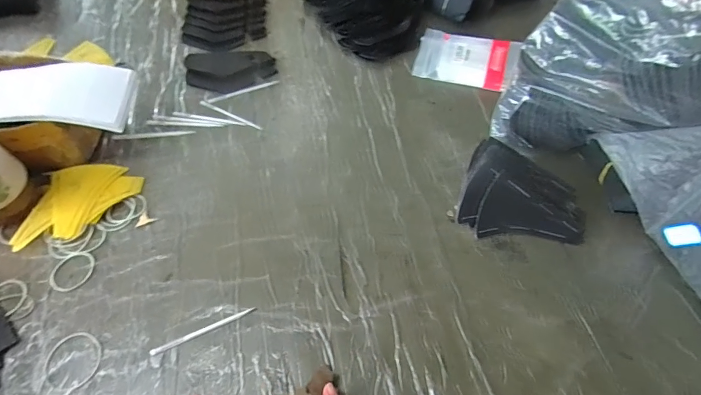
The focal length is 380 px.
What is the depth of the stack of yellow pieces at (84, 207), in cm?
48.2
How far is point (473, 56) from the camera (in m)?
0.608
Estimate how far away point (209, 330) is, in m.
0.401
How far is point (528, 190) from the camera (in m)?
0.444
